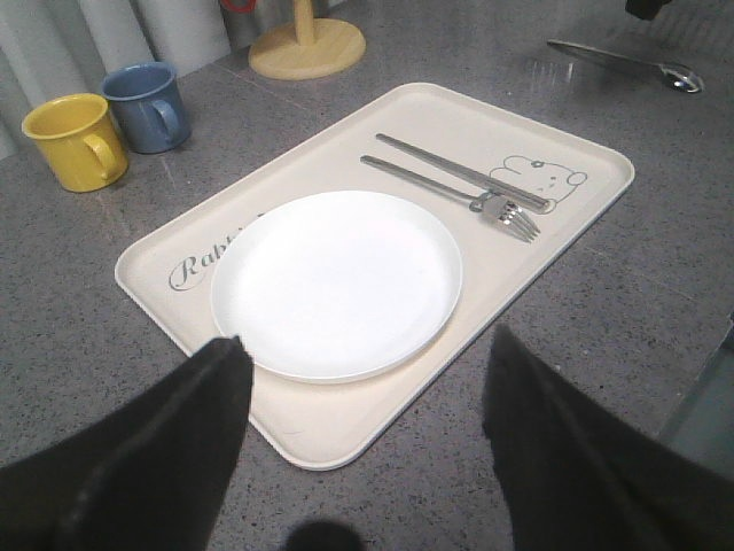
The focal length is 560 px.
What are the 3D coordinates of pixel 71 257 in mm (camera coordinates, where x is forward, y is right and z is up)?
(483, -252, -7)

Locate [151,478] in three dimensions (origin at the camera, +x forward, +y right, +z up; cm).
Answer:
(8.0, -3.0, -3.2)

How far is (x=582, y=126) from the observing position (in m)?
0.551

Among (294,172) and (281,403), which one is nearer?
(281,403)

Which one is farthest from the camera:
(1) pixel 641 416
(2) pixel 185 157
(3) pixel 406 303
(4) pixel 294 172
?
(2) pixel 185 157

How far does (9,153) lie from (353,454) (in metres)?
0.526

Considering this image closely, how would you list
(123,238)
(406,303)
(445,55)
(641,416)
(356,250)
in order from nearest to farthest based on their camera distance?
(641,416)
(406,303)
(356,250)
(123,238)
(445,55)

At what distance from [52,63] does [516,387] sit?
0.649m

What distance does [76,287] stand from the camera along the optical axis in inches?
17.95

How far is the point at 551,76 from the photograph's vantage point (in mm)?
624

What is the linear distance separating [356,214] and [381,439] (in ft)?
0.645

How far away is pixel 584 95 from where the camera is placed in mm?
589

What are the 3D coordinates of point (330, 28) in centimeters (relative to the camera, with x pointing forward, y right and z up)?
(74.2, -4.9, 29.1)

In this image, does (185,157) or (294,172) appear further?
(185,157)

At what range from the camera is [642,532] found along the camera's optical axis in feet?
0.220

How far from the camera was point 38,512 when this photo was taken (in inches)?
2.47

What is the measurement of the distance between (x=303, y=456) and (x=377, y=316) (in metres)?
0.109

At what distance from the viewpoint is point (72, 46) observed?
0.615 metres

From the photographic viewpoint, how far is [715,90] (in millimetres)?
573

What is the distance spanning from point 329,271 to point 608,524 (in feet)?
1.207

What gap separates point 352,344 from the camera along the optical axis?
38.3 cm

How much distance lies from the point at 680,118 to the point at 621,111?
5.3 cm

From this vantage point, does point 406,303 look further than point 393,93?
No
